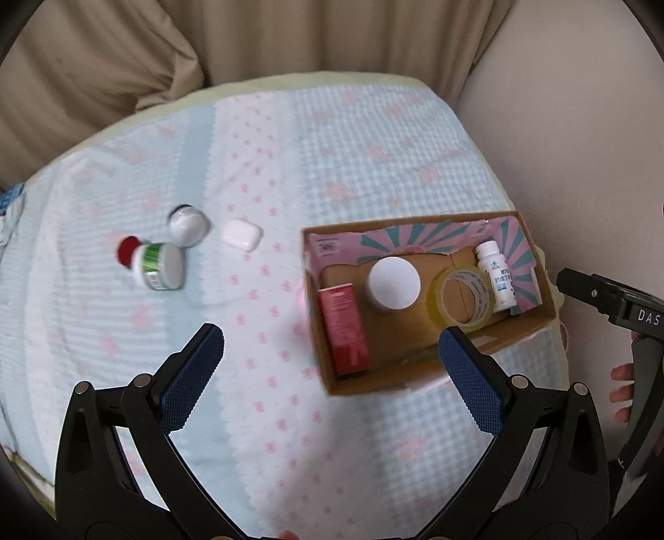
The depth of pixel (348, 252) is 0.32m.
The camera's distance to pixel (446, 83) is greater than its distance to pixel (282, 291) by 0.29m.
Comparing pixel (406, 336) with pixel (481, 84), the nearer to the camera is pixel (406, 336).
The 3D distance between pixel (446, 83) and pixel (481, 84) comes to 0.12m.
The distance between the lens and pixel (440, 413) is 0.28m.
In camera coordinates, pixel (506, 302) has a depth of 0.30m.
